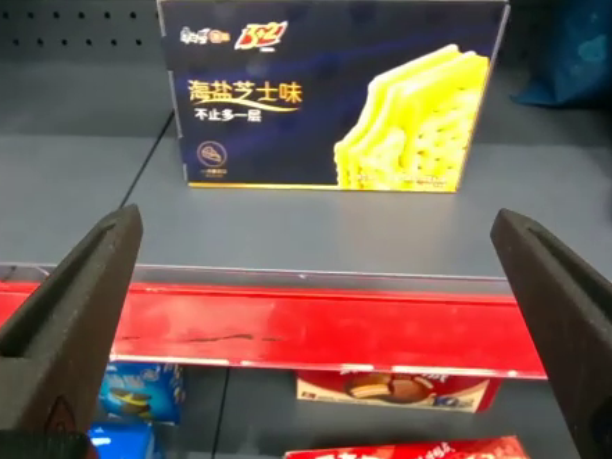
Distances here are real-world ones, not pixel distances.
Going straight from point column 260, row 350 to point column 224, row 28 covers 6.3 in.
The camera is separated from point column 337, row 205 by 10.5 in.
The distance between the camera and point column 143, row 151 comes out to 12.2 in.
